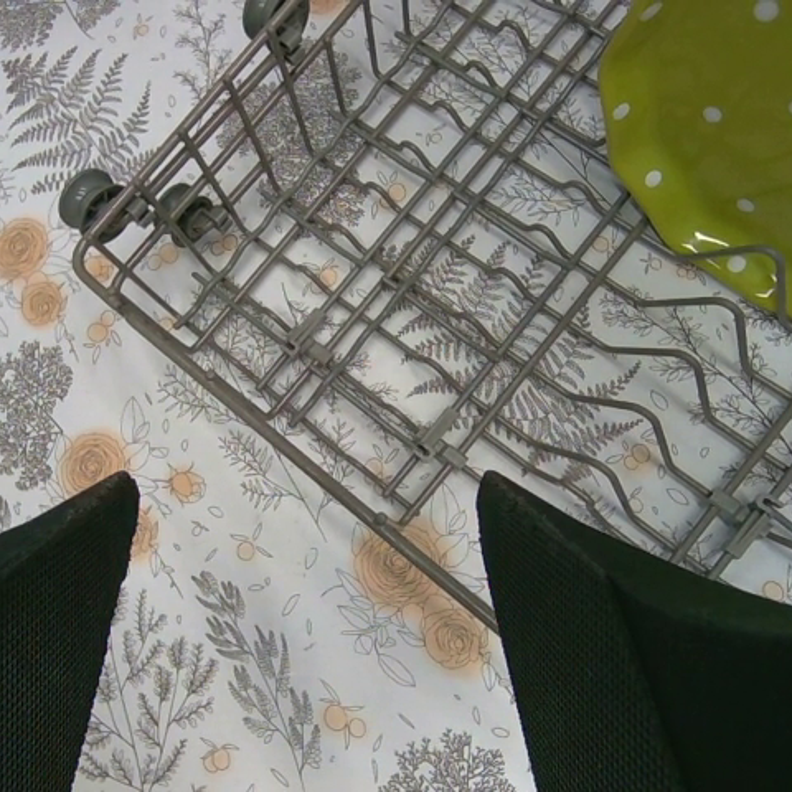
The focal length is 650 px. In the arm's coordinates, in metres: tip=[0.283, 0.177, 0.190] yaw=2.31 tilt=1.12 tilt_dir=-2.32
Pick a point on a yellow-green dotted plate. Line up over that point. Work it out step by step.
Yellow-green dotted plate: pixel (718, 89)
Spot straight below the gripper: (353, 514)
Gap right in the picture ≈ 0.143 m
Gap up in the picture ≈ 0.157 m
Picture right, in the arm's axes = (cos(yaw), sin(yaw)) = (cos(2.31), sin(2.31)) = (-0.674, 0.739)
Picture up, in the arm's axes = (-sin(yaw), cos(yaw)) = (-0.739, -0.674)
Move = gap right * picture right + gap up * picture up = 0.143 * (-0.674, 0.739) + 0.157 * (-0.739, -0.674) = (-0.212, 0.000) m
New position = tip + move = (0.283, 0.177) + (-0.212, 0.000) = (0.071, 0.177) m
Length of the move = sqrt((-0.212)^2 + 0.000^2) = 0.212 m
Lined up to begin with (within 0.02 m)? 0.212 >= 0.02, so no
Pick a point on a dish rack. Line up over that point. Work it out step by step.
Dish rack: pixel (385, 254)
Spot straight below the gripper: (353, 514)
Gap right in the picture ≈ 0.009 m
Gap up in the picture ≈ 0.141 m
Picture right, in the arm's axes = (cos(yaw), sin(yaw)) = (cos(2.31), sin(2.31)) = (-0.674, 0.739)
Picture up, in the arm's axes = (-sin(yaw), cos(yaw)) = (-0.739, -0.674)
Move = gap right * picture right + gap up * picture up = 0.009 * (-0.674, 0.739) + 0.141 * (-0.739, -0.674) = (-0.110, -0.088) m
New position = tip + move = (0.283, 0.177) + (-0.110, -0.088) = (0.173, 0.089) m
Length of the move = sqrt((-0.110)^2 + (-0.088)^2) = 0.141 m
Lined up to begin with (within 0.02 m)? 0.141 >= 0.02, so no
